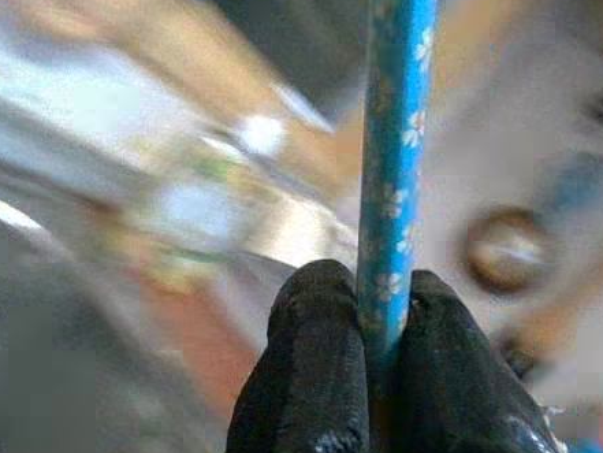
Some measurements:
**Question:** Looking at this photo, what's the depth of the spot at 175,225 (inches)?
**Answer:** 16.1 in

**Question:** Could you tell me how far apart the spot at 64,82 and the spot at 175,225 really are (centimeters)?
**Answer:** 13.1 cm

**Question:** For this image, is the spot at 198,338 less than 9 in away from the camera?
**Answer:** No

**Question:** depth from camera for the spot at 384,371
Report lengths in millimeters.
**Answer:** 74 mm

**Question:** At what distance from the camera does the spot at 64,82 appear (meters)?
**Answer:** 0.410 m

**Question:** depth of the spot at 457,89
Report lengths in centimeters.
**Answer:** 82.1 cm

